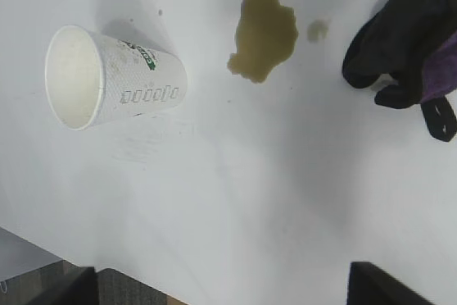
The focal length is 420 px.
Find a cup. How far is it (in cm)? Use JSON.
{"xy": [101, 78], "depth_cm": 33.2}
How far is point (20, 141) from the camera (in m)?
0.662
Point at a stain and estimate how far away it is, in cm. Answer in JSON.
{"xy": [267, 34], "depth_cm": 36.5}
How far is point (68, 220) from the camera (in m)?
0.617
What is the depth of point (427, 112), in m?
0.291
